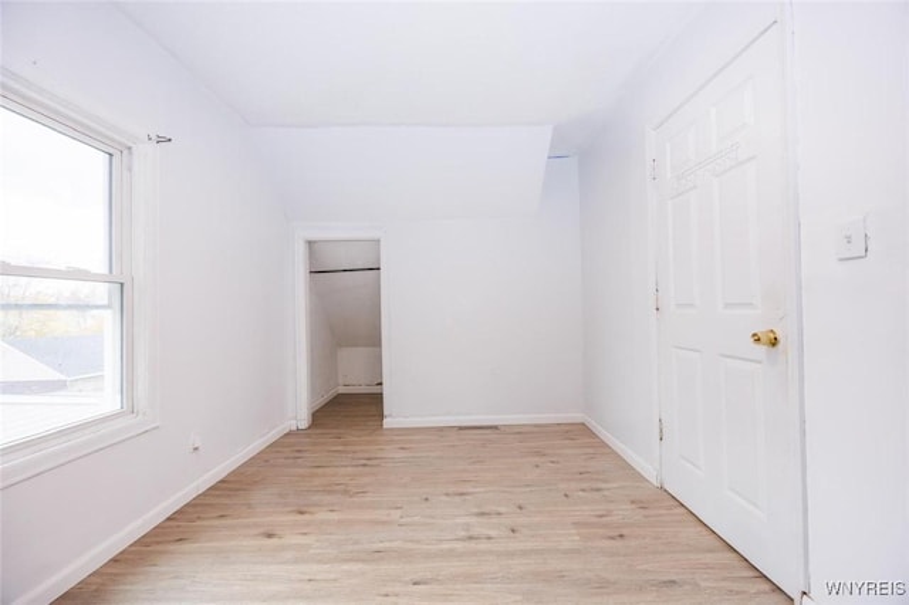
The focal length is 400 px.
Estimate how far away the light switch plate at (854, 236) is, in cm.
117.3
